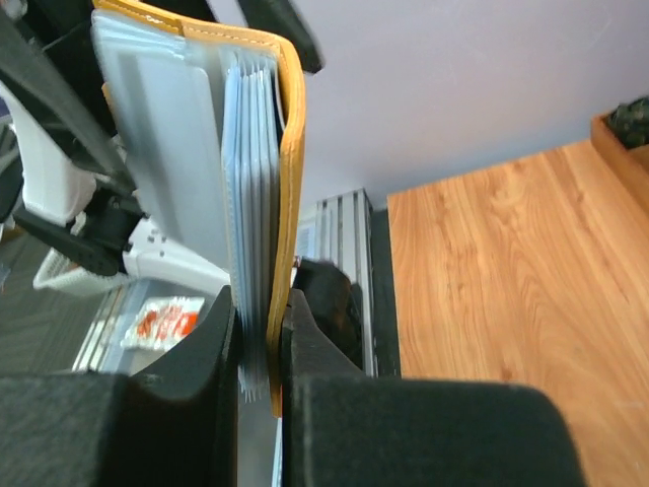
1. Depth reading at the spot at 465,305?
565 millimetres
2. Can you tell me whether the spot at 3,448 or the spot at 479,374 is closer to the camera?
the spot at 3,448
3. Which is nearer to us in this shot, the spot at 32,54 or the spot at 5,127?
the spot at 32,54
4. Compute the depth of the spot at 410,299 in camera coordinates.
603 millimetres
5. From this vantage point, how far off is the spot at 261,380?
120 millimetres
